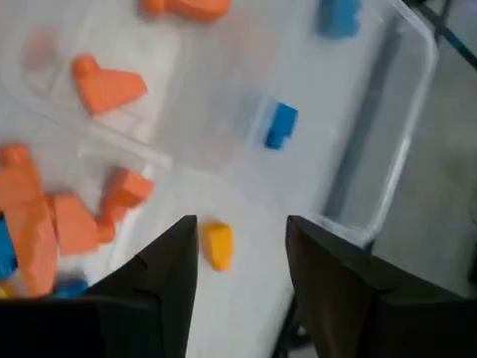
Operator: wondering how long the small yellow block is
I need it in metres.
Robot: Roughly 0.061m
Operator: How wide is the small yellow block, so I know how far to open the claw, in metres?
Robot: Roughly 0.037m
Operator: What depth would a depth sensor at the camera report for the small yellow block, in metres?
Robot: Roughly 0.409m
